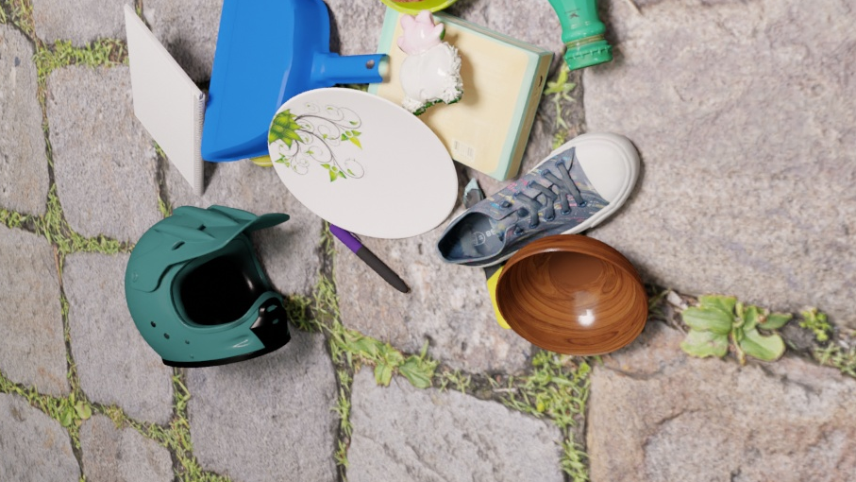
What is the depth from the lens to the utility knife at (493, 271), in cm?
96.7
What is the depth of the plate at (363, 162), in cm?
100.1
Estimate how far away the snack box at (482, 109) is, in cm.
94.3
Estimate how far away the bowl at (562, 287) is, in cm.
87.3
